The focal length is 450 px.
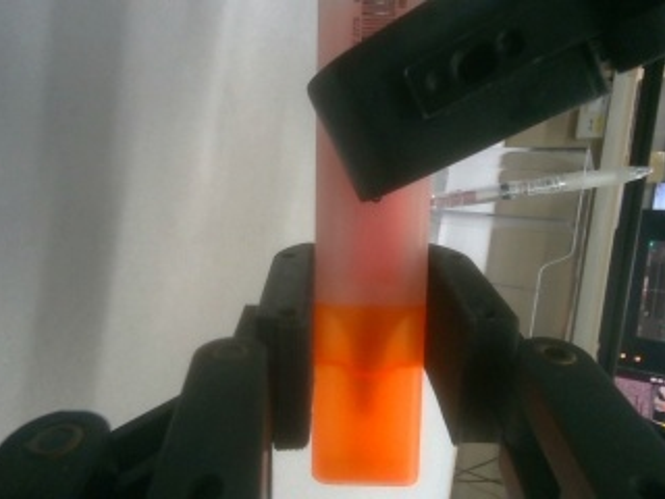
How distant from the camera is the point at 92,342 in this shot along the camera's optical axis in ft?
0.43

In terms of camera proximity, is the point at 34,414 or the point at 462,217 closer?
the point at 34,414

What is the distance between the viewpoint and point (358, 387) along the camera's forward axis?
3.21 inches

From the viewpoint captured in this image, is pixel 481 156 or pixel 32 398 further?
pixel 481 156

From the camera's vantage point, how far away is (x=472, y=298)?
0.07m

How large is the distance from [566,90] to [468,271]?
0.04 metres

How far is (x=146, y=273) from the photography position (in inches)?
5.65

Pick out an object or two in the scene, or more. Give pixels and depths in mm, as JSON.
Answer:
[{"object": "pen", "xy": [368, 312], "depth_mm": 81}]

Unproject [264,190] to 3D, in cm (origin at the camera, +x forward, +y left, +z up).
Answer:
(18.5, 2.8, 2.4)

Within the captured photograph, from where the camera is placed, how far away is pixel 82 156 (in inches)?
4.79

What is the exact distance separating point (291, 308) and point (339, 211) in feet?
0.07

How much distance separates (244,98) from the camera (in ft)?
0.55

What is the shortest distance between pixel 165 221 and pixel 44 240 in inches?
1.47

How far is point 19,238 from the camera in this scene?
0.11 meters

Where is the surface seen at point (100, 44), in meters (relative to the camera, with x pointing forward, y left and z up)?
(0.122, 0.063, 0.056)

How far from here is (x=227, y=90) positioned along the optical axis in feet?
0.53

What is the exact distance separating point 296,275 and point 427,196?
0.03 m

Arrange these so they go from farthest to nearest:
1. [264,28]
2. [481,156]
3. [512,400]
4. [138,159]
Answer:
[481,156] > [264,28] > [138,159] > [512,400]
